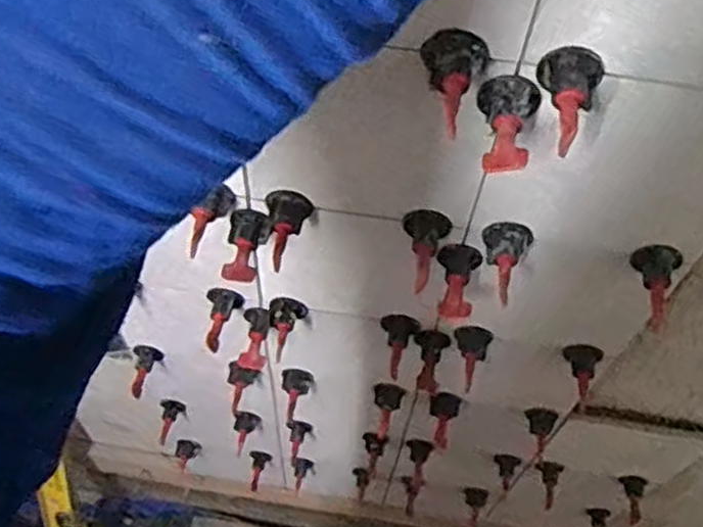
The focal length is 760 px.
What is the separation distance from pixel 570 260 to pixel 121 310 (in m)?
0.374

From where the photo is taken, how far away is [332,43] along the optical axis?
0.170 metres

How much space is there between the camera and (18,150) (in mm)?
158

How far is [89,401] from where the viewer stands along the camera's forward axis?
1.071 m

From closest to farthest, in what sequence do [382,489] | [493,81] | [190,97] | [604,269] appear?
1. [190,97]
2. [493,81]
3. [604,269]
4. [382,489]

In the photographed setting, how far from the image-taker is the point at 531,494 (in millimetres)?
1025

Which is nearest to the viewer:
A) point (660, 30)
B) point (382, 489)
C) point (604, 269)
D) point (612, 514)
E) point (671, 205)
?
point (660, 30)

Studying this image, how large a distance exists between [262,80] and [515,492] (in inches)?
37.66

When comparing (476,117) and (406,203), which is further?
(406,203)

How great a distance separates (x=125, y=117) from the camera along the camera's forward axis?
0.515ft

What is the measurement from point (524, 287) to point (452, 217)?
0.328 ft

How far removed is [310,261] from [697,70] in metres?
0.324

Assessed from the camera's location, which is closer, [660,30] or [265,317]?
[660,30]

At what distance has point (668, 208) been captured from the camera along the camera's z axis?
1.528ft

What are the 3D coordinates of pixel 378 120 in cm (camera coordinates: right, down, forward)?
(1.6, -8.3, 44.1)

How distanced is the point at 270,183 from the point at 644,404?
1.507 ft

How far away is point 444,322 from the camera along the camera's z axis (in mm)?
634

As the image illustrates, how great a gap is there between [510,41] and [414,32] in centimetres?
4.7

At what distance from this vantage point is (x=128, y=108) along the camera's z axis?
0.156 metres

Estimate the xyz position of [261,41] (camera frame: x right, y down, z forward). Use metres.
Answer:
(-0.019, -0.047, 0.160)

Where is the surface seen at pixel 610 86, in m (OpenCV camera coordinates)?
(0.131, -0.090, 0.388)

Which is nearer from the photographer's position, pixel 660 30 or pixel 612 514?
pixel 660 30

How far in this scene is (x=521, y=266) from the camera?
54.7 centimetres
